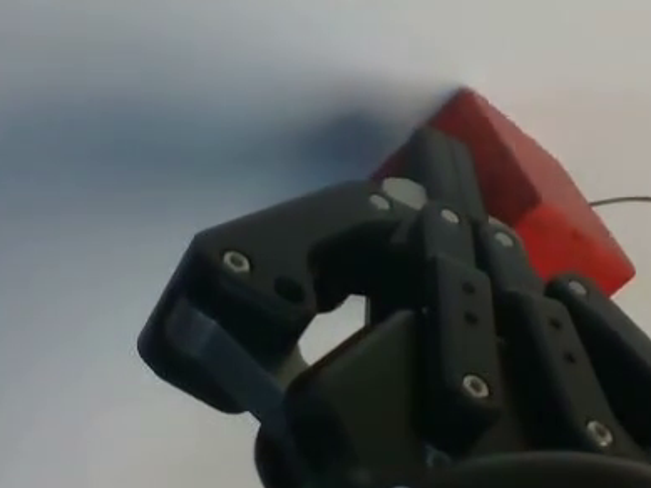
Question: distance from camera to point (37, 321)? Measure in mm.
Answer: 304 mm.

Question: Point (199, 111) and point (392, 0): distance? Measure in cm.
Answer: 5.7 cm.

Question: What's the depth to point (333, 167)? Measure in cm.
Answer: 29.6 cm.

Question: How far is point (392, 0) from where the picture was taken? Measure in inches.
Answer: 10.3 in.

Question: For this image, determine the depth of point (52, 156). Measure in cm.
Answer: 26.5 cm.

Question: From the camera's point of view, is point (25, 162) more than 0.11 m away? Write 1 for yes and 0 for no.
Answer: 1

